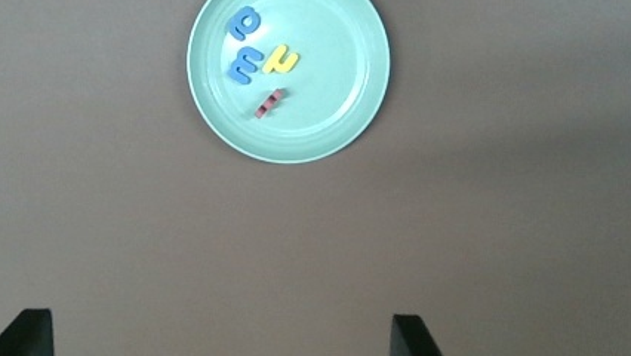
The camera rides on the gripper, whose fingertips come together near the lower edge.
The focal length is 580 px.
For the TCP to aim directly at the pale mint-green plate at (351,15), the required in-plane correction is 10.0 cm to the right and 13.4 cm up.
The along-axis distance from the fingertips to the pale mint-green plate works out to 41.4 cm.
